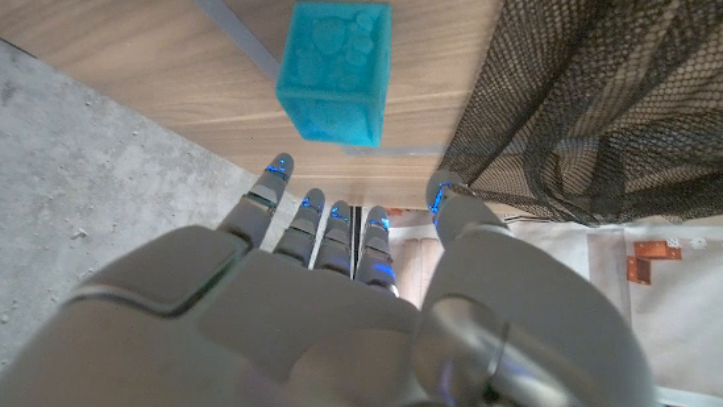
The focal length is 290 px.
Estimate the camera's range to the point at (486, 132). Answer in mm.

257 millimeters

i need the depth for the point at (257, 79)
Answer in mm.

237 millimeters

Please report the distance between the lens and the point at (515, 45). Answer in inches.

6.6 inches

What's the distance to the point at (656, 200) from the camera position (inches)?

12.9 inches

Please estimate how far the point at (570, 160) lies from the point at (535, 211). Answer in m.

0.195 meters

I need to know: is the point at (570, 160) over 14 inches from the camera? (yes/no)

no

